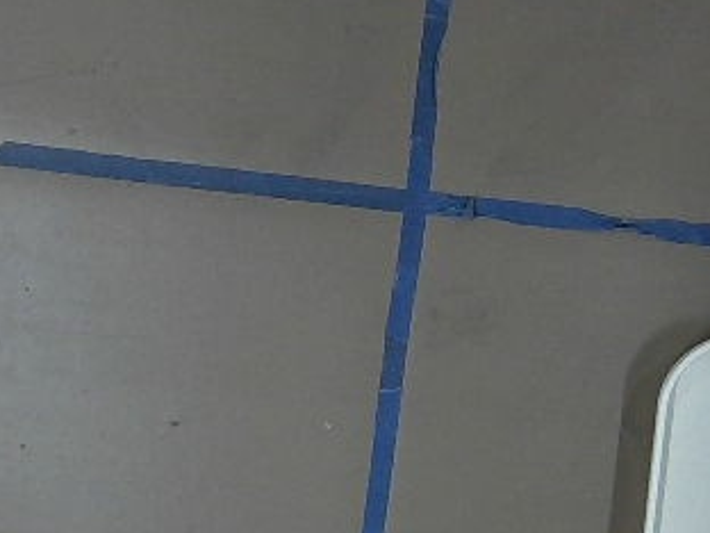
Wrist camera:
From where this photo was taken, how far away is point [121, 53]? ~44.4 cm
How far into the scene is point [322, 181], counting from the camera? ~45.3 cm
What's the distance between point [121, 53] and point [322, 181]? ~9.7 cm
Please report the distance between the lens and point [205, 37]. ~44.4 cm
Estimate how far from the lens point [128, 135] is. ~44.9 cm
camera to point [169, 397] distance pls ~46.6 cm
